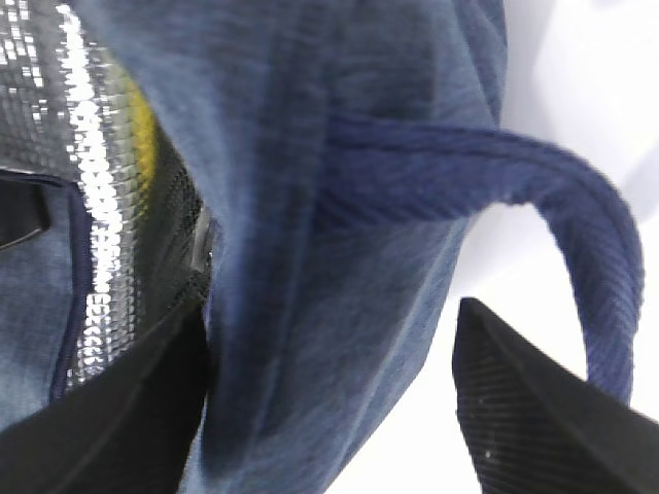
Question: Estimate how far from the lens pixel <188, 430> is. [meters] A rough figure will do. Digits only.
Answer: 0.11

Question: What is the depth separation between pixel <476, 333> and pixel <434, 429>, the farther of the two? [meters] A rough figure will do. Digits only.
Answer: 0.18

Question: Taking depth into account, what's the distance between pixel <448, 382> and pixel <476, 333>? [meters] A rough figure will do. Digits only.
Answer: 0.18

Question: Quick one: pixel <560, 36> nearer the lens than pixel <512, 380>?
Answer: No

Question: Based on this photo, what's the distance between pixel <560, 36> and pixel <512, 380>? [meters] A rough figure will do. Digits only.
Answer: 0.15

Question: What's the distance from my viewpoint to pixel <552, 305>? [meters] A rough figure will do. Digits only.
Answer: 0.21

Question: what is distance of pixel <448, 382> to the camera
[meters] A rough figure will do. Digits only.
Answer: 0.26

